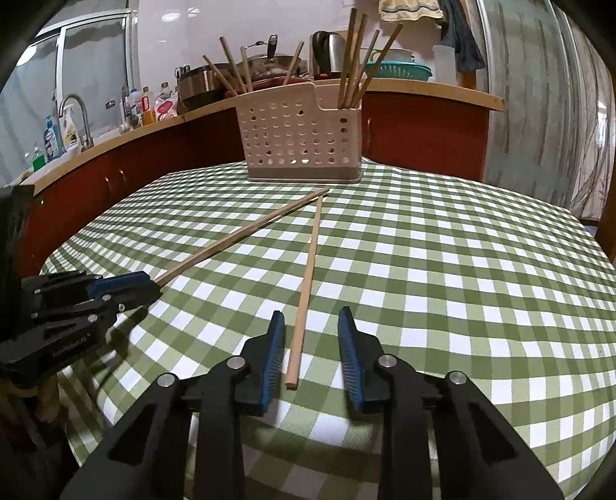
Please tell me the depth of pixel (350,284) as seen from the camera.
~0.157 metres

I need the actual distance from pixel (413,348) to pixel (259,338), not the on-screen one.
~0.080 metres

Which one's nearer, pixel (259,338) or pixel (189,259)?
pixel (259,338)

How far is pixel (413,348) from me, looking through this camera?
~0.111 metres

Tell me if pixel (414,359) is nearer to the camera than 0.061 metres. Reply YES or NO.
NO

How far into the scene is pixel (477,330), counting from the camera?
~0.112 metres

